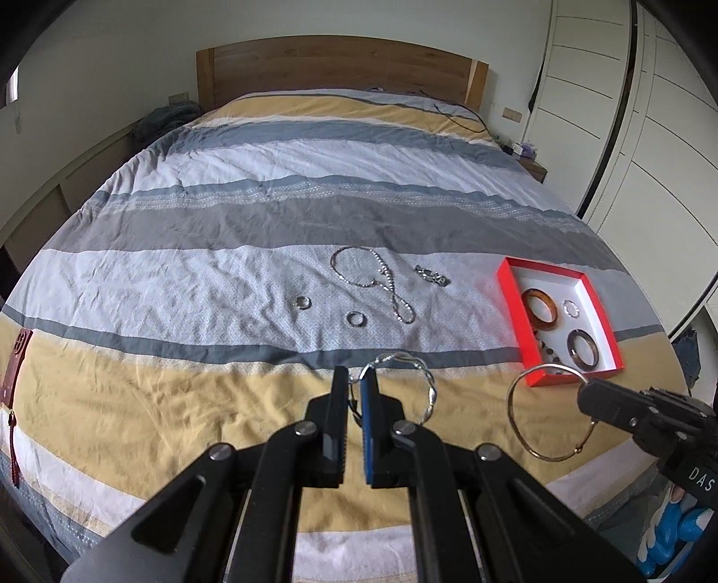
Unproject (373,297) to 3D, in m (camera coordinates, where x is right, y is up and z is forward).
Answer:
(0.023, 0.006, 0.358)

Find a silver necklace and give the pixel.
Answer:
(373, 283)

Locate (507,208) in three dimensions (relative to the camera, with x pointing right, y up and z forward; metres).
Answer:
(0.379, 0.234, 0.585)

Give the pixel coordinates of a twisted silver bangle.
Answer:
(420,372)

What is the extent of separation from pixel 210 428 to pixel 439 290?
0.337 m

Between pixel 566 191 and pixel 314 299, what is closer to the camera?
pixel 314 299

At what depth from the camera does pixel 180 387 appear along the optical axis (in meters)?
0.245

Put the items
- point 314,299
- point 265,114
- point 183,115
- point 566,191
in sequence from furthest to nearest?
1. point 566,191
2. point 183,115
3. point 265,114
4. point 314,299

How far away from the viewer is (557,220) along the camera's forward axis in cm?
61.2

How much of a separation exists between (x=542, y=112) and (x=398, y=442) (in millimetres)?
2283

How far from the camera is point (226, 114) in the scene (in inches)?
39.67

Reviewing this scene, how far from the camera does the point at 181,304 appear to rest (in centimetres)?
31.5

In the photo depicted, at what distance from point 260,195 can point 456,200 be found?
1.415 feet

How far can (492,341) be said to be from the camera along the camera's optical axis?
32.9cm

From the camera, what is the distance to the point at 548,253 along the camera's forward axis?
473mm

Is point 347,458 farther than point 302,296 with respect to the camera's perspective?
No

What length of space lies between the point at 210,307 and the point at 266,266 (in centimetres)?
9.8

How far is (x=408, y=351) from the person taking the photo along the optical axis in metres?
0.308

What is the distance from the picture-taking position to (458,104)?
49.11 inches

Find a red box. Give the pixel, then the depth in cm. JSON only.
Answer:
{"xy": [514, 310], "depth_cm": 34.6}
